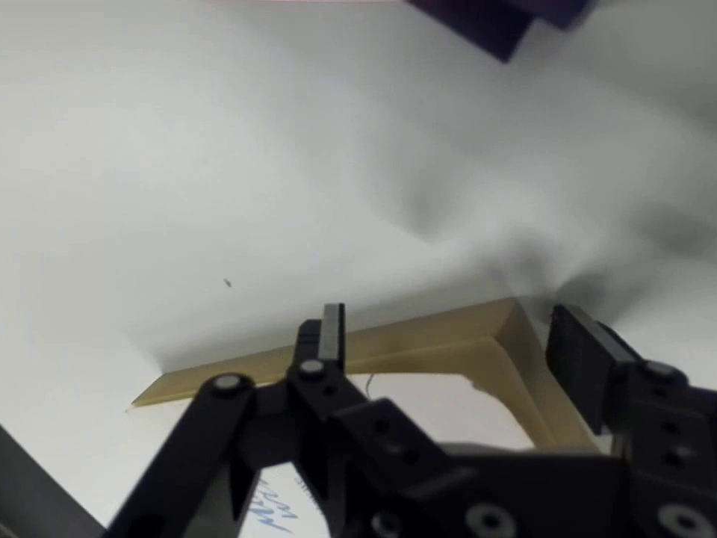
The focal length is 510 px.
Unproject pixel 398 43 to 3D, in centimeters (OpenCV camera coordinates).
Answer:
(1.1, -6.4, 14.5)

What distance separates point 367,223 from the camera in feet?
0.597

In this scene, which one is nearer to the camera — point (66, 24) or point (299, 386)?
point (299, 386)

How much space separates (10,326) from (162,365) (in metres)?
0.169

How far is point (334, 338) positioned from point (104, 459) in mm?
406

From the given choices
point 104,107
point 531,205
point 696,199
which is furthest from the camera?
point 104,107

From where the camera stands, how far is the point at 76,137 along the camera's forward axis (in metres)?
0.232

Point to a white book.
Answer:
(436,403)

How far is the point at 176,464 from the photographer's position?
9.0cm

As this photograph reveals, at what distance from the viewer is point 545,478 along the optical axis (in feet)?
0.280

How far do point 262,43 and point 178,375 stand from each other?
20.2cm

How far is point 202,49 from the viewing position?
0.176m

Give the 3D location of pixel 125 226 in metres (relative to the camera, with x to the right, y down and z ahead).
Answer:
(-0.115, -0.021, 0.250)

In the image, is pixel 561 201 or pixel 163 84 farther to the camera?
pixel 163 84

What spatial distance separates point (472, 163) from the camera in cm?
15.3

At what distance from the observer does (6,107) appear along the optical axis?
24.4cm

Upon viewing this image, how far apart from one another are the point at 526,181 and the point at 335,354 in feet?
0.243

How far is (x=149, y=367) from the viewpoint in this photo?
31.8 cm
